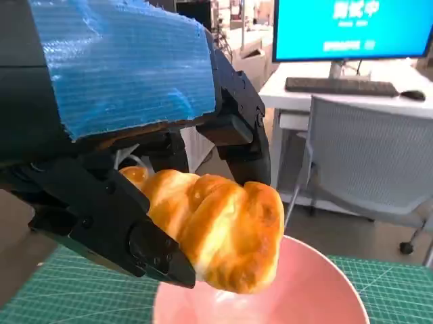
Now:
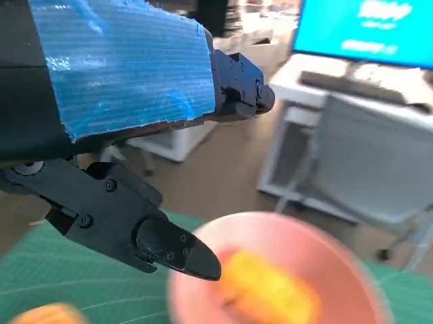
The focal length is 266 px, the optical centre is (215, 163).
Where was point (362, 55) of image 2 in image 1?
[344, 53]
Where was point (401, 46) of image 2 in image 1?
[377, 40]
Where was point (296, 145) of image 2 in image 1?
[296, 150]
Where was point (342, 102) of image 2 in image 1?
[330, 103]
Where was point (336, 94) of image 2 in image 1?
[325, 96]
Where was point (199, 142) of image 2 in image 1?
[202, 161]
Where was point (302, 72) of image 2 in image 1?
[289, 79]
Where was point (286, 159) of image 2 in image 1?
[288, 165]
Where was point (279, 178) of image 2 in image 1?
[284, 185]
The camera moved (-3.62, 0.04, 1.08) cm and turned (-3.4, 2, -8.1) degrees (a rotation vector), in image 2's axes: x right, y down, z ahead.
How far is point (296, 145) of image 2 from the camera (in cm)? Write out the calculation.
Same point in image 1: (296, 150)
Lens distortion: small
With the camera's turn undone = (296, 150) rotated by (3.4, -2, 8.1) degrees = (288, 145)
Parallax in x = 288 - 296 = -8 px, too small to triangulate
Estimated depth ~ 129.8 cm
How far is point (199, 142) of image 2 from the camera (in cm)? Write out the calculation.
Same point in image 1: (202, 161)
Lens distortion: small
With the camera's turn undone = (202, 161) rotated by (3.4, -2, 8.1) degrees = (194, 143)
Parallax in x = 194 - 199 = -5 px, too small to triangulate
Estimated depth ~ 192.4 cm
